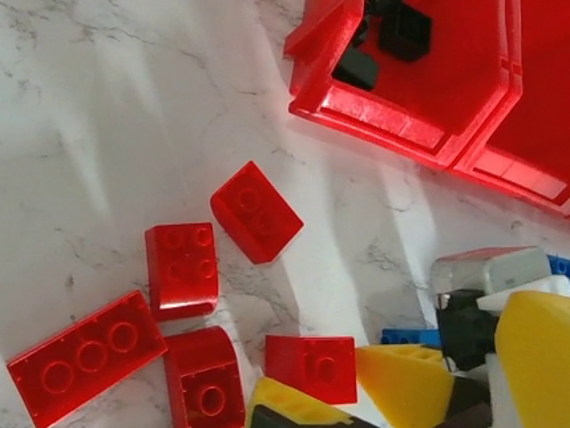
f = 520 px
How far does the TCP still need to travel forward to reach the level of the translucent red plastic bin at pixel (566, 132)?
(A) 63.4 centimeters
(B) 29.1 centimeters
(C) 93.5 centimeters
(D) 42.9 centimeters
B
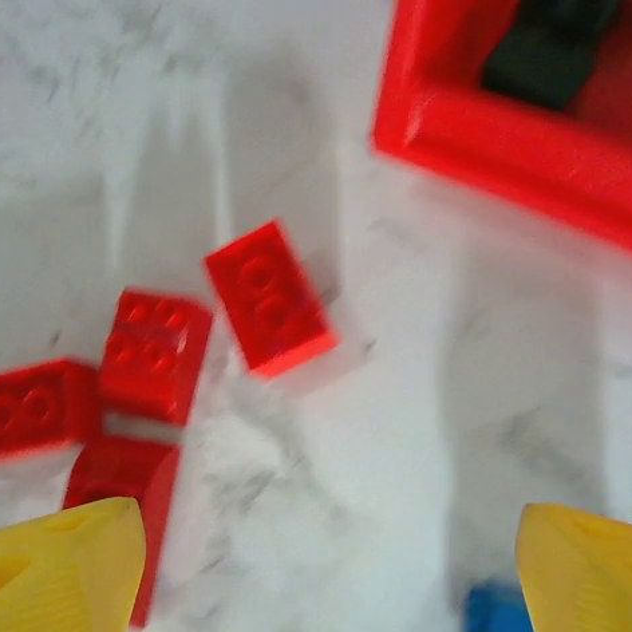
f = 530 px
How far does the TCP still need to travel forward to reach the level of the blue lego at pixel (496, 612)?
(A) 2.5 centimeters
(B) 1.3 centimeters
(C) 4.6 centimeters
A
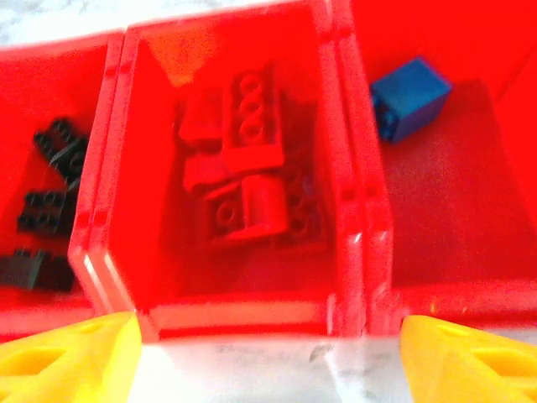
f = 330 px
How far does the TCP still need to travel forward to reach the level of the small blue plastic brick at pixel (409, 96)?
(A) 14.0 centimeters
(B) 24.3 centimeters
A
